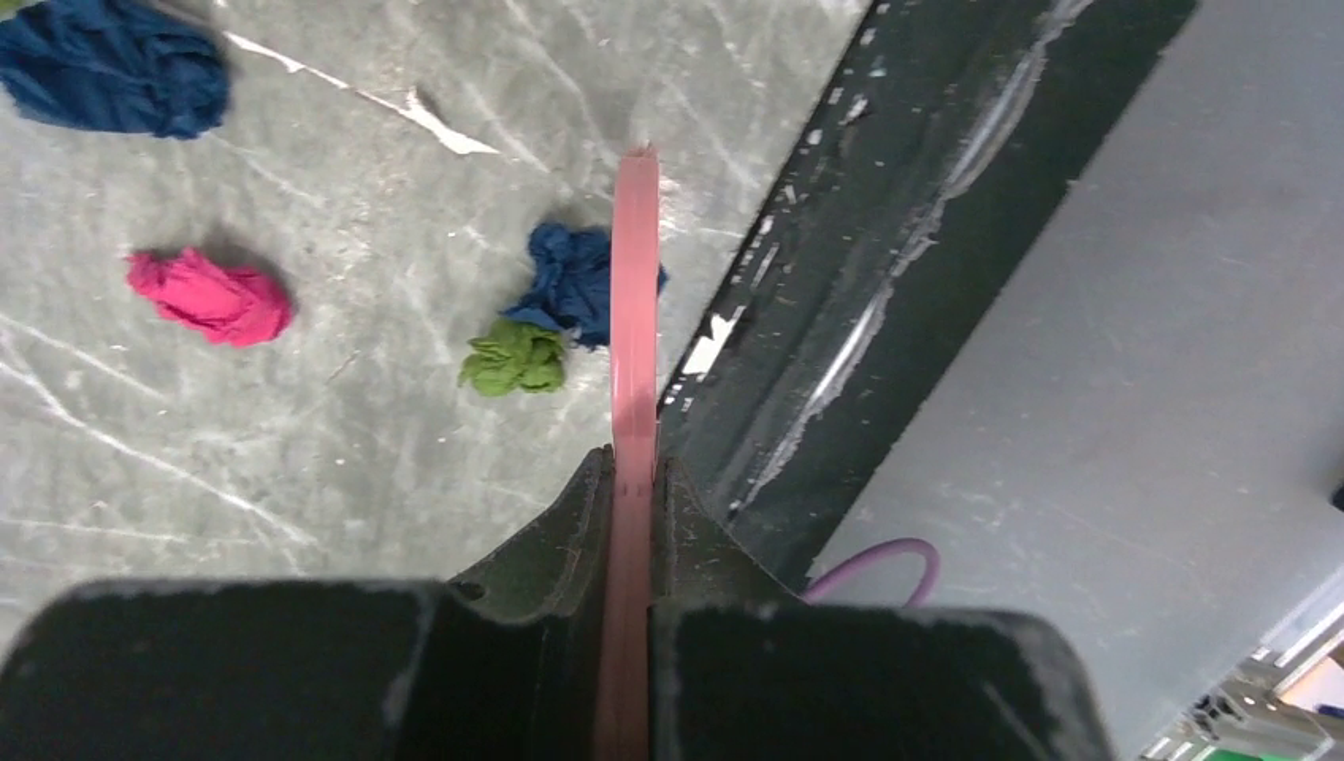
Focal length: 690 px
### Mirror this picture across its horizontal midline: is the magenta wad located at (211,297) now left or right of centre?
left

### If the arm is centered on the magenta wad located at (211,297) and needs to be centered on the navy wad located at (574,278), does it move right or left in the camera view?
right

